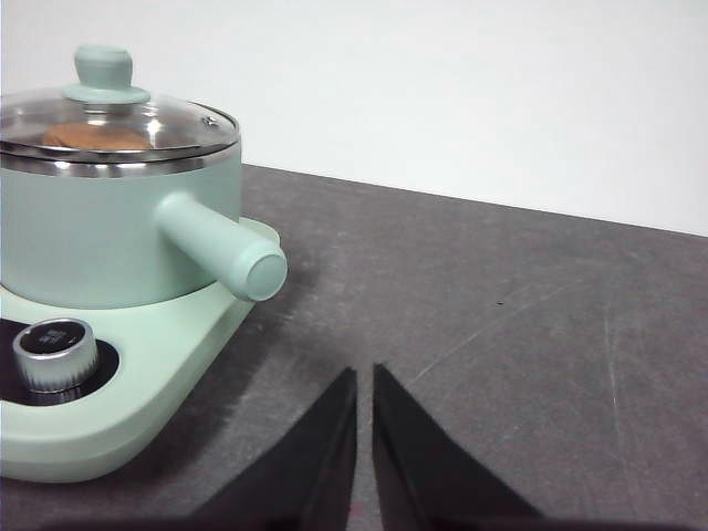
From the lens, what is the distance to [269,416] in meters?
0.299

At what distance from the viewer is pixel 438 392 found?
0.336m

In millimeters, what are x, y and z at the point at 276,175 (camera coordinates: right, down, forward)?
(-124, -126, 710)

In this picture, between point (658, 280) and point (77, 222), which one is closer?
point (77, 222)

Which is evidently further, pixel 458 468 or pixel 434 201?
pixel 434 201

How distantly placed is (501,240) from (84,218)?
1.486 feet

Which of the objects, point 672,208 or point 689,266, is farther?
point 672,208

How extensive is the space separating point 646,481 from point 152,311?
0.301m

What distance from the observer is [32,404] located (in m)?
0.216

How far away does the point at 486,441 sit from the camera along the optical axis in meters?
0.302

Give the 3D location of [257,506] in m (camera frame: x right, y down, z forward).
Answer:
(-0.014, 0.033, 0.069)

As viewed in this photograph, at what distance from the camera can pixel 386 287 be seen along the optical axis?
456 millimetres

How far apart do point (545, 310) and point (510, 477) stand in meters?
0.207

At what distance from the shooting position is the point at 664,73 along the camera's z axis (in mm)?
613

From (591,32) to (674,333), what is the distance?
0.377 meters

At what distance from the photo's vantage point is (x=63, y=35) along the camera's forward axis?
67.9 centimetres

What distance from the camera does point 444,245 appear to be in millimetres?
558

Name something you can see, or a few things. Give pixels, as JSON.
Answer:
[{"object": "potato", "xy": [97, 136]}]
